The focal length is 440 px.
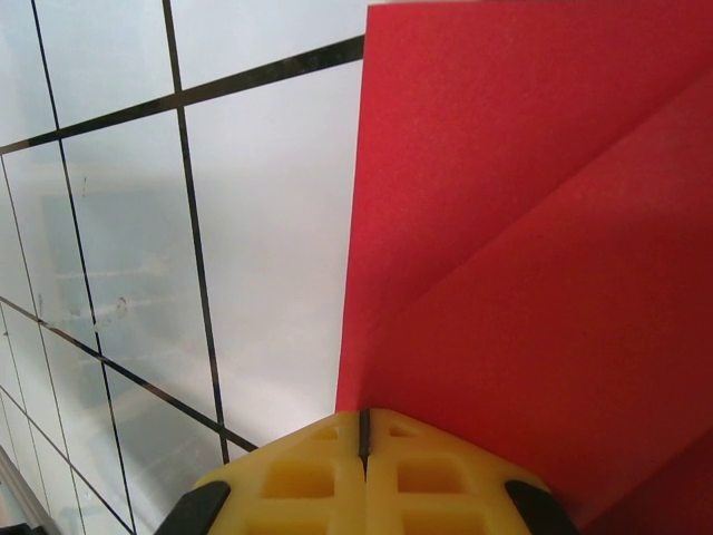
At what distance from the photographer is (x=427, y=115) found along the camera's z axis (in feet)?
0.231

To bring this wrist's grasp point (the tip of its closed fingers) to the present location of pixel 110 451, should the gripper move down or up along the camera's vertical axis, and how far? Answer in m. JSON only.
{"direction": "down", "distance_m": 0.058}

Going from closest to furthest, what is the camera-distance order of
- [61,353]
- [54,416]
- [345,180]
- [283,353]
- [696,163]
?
[696,163] < [345,180] < [283,353] < [61,353] < [54,416]

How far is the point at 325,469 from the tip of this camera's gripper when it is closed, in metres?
0.024

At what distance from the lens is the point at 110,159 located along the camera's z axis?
0.154 metres

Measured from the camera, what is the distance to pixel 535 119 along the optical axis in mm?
60

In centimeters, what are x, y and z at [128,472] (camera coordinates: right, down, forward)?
(-11.1, 9.7, 21.2)

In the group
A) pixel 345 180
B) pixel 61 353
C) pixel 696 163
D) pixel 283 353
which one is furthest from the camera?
pixel 61 353

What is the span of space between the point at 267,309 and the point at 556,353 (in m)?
0.069

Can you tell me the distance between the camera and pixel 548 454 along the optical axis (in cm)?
6.9

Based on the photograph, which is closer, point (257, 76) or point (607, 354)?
point (607, 354)

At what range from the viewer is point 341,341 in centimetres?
9.6

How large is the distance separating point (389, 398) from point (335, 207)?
4.0cm

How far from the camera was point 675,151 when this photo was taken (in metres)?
0.051

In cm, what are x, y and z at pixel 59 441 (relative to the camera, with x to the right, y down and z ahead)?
(-20.3, 11.6, 29.9)

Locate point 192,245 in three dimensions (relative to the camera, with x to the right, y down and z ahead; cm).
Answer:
(-4.8, -0.8, 12.9)

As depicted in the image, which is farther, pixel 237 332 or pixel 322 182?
pixel 237 332

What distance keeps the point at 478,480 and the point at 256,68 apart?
90 millimetres

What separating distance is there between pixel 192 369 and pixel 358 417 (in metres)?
0.082

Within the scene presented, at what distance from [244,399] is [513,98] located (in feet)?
0.345

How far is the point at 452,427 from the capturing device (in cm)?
7.9

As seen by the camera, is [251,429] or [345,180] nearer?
[345,180]

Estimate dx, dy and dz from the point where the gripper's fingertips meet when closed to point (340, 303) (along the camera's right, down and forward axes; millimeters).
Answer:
(-5, -28, 1)

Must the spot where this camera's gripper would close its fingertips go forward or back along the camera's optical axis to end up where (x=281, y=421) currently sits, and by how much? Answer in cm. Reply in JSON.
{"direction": "forward", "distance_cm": 2.5}

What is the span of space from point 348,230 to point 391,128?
2.2 centimetres

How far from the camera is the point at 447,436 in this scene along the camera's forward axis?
77mm

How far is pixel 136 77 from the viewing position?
130mm
